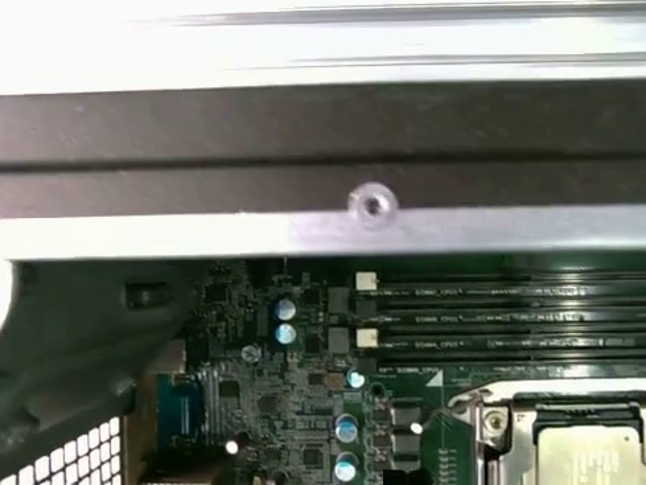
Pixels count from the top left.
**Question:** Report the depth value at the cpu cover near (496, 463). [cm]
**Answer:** 19.0

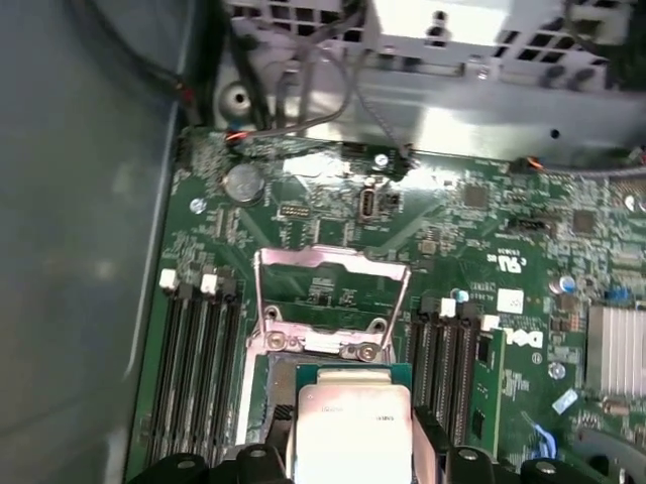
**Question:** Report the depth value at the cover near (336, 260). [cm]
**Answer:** 15.7

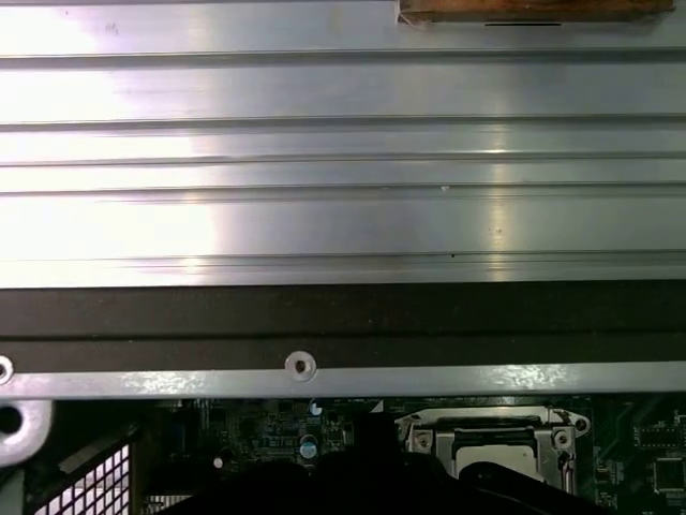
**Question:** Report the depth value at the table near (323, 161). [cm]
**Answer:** 24.8

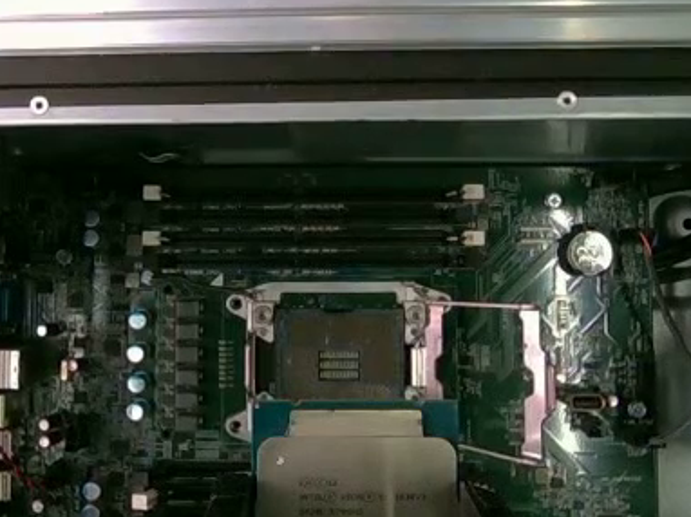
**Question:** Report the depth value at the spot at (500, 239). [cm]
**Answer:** 33.5

